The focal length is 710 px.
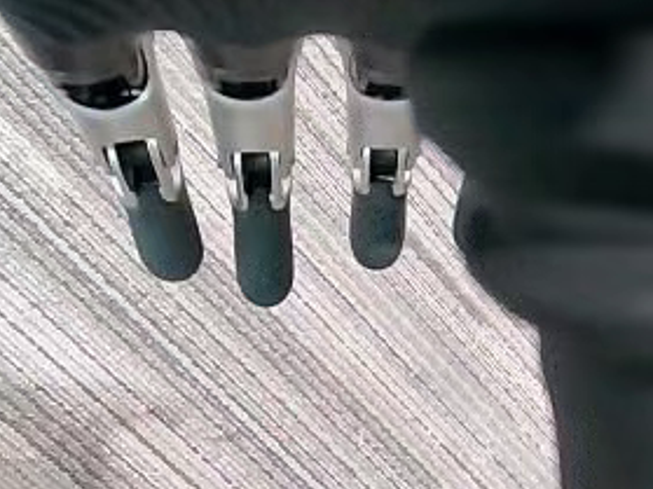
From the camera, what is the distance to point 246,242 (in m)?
0.161

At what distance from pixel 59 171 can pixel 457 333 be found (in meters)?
0.286

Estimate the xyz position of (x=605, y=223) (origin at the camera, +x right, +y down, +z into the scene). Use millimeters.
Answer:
(21, -1, 55)

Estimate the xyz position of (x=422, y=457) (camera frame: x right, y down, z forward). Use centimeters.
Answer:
(6.7, 14.7, 47.3)

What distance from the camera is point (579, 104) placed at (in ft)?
0.172

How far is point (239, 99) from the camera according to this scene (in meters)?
0.127

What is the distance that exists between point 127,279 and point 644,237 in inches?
15.98

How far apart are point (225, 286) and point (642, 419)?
1.336 ft

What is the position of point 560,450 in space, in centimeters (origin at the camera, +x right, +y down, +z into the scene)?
(2.3, 2.0, 6.6)

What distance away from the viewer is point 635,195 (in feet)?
0.174

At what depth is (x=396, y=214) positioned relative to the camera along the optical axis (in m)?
0.158

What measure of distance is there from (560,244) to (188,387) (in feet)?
1.290

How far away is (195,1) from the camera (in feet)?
0.256

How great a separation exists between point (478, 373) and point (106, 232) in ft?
0.901

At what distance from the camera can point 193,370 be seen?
0.431 metres

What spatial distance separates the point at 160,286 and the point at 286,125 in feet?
1.036

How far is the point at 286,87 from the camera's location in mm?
132

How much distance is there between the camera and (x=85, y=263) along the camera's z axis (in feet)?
1.398
